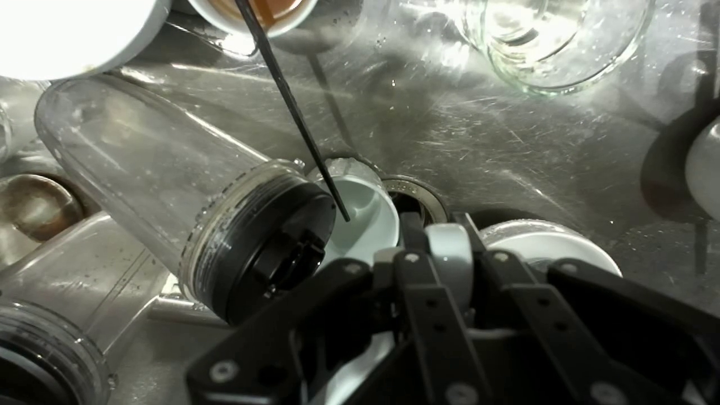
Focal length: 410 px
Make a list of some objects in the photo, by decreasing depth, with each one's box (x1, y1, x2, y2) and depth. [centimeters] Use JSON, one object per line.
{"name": "white cup", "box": [310, 159, 399, 268], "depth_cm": 35.4}
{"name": "white round lid", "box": [487, 232, 622, 277], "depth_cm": 35.2}
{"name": "clear glass bowl", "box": [458, 0, 654, 96], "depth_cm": 26.8}
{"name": "white cup", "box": [188, 0, 318, 38], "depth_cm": 25.5}
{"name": "black stick", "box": [235, 0, 350, 222], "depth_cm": 24.5}
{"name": "white bowl", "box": [0, 0, 172, 80], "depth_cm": 23.8}
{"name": "clear plastic bottle", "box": [0, 213, 168, 405], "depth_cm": 23.3}
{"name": "clear plastic bottle", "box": [35, 76, 335, 323], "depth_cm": 21.6}

